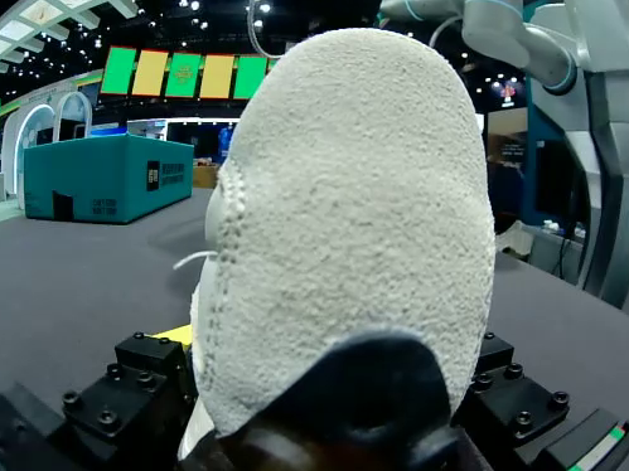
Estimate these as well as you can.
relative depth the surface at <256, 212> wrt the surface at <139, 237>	-24.9 centimetres
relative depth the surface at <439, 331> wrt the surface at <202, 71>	-403.7 centimetres
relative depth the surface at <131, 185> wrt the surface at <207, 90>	-386.1 centimetres
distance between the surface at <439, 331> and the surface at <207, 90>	539.9 centimetres
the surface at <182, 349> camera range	7.3 centimetres
